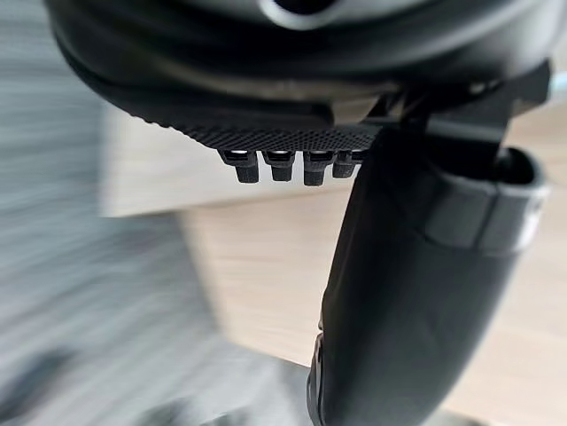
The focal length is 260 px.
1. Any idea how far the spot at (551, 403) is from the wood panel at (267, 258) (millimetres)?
Approximately 478 millimetres.
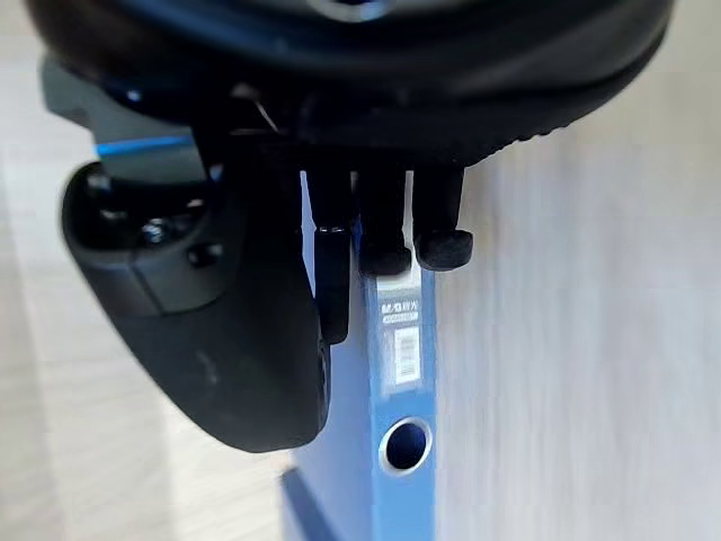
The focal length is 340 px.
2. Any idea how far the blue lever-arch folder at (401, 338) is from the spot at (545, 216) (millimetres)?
Approximately 67 millimetres.
